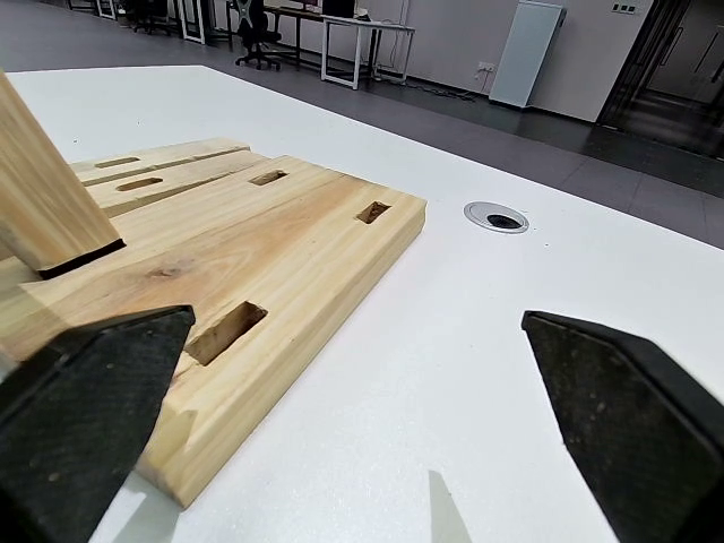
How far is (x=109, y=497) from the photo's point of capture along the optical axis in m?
0.06

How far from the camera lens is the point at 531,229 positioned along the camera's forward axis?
0.30 metres

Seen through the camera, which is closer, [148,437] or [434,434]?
[148,437]

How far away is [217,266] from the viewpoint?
16.6 cm

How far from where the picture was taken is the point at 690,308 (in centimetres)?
24.1

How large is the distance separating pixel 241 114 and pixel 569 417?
1.655 feet

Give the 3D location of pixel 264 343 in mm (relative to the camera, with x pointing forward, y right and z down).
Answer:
(134, -37, 20)

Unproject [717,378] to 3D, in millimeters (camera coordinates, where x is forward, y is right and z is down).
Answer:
(189, 200, 48)

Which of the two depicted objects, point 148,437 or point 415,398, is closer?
point 148,437

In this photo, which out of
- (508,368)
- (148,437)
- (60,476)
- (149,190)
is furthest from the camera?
(149,190)

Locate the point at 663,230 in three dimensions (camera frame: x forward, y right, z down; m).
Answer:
(0.343, 0.303, -0.062)

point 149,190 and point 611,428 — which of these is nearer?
point 611,428

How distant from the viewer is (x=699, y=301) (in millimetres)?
249

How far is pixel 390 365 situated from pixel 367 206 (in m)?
0.12

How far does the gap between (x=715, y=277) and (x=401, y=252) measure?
0.877 ft

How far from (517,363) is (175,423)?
15.6 cm

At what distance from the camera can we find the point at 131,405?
7.0 centimetres

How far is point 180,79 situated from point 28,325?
23.02 inches

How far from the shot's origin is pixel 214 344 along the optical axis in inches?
5.53

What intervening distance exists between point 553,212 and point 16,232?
390mm

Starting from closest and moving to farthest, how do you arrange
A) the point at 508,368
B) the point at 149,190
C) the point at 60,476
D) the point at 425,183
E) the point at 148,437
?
the point at 60,476 → the point at 148,437 → the point at 508,368 → the point at 149,190 → the point at 425,183

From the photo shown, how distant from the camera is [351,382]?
0.511 ft

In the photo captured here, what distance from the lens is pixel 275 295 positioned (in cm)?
15.5
